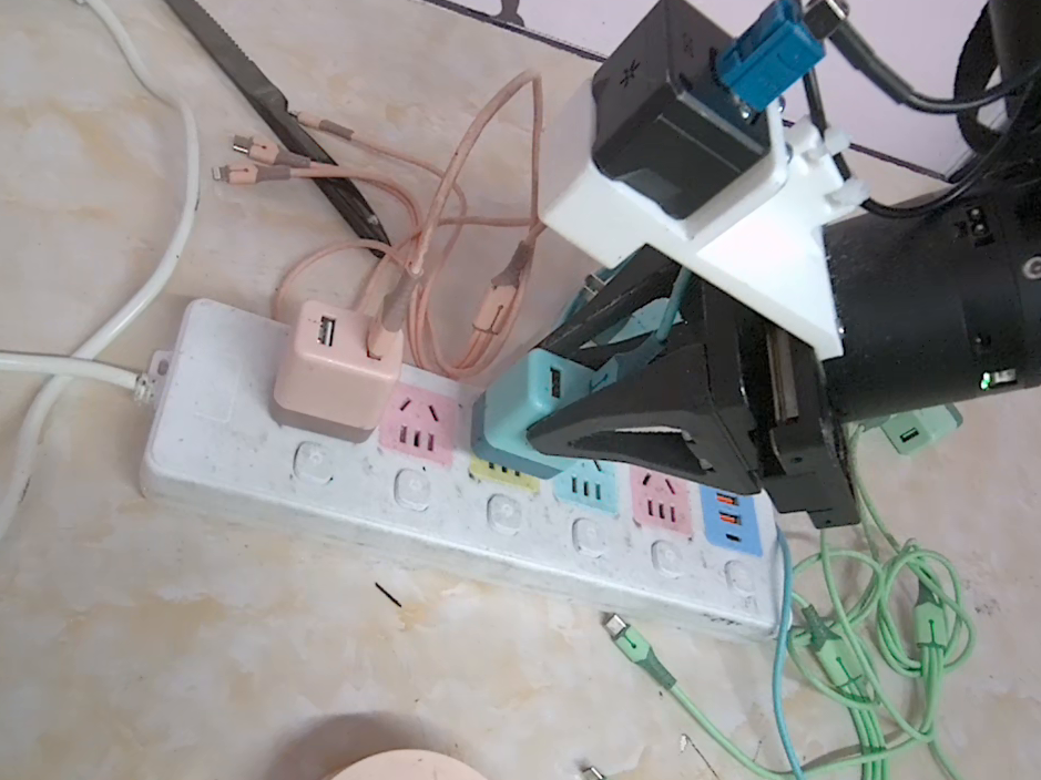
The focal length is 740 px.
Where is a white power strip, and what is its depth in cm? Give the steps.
Pixel: (653, 546)
Edges: (156, 390), (770, 568)
Apparent size = sqrt((770 - 156)^2 + (568 - 390)^2) = 639 px
Physical size: about 29.1 cm
Distance from the camera = focal length * physical size / apparent size = 740 * 29.1 / 639 = 33.7 cm
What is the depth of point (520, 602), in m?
0.337
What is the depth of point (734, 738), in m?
0.350
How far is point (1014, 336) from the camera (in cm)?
19.2
